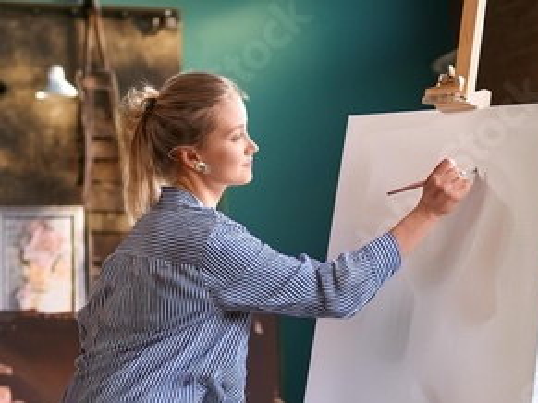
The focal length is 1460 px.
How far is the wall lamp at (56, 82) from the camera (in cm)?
690.4
